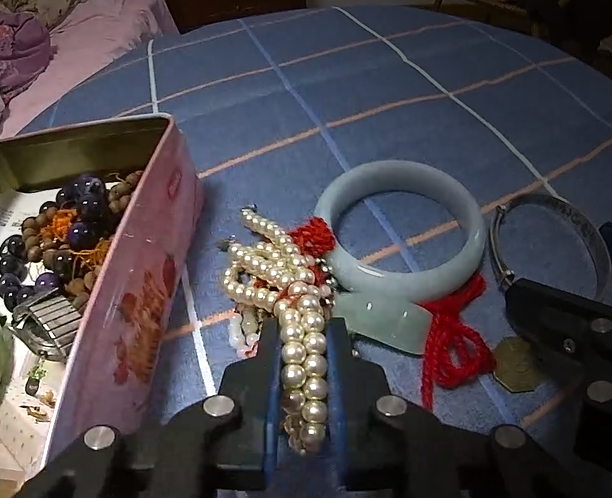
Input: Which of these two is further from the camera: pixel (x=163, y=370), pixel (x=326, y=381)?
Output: Pixel (x=163, y=370)
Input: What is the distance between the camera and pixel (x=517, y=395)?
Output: 11.9 centimetres
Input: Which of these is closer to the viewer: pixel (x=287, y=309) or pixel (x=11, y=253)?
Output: Pixel (x=287, y=309)
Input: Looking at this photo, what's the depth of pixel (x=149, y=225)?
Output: 13.9 centimetres
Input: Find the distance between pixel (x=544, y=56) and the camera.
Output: 25.0 centimetres
